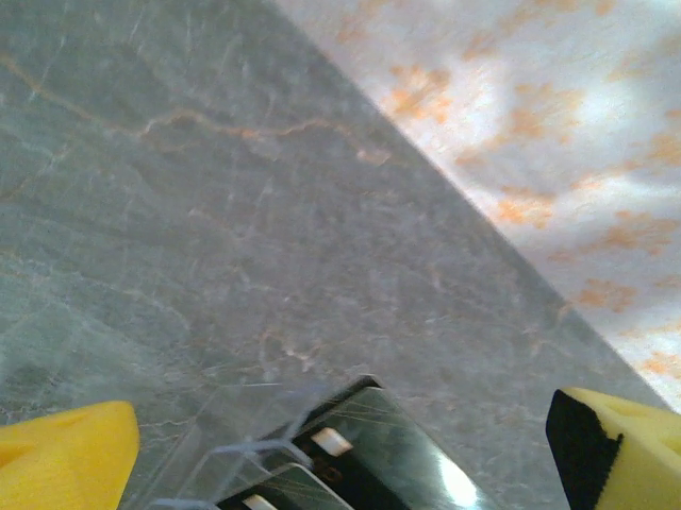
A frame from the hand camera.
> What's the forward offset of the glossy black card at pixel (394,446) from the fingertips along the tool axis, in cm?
3.2 centimetres
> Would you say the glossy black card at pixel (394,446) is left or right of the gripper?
right
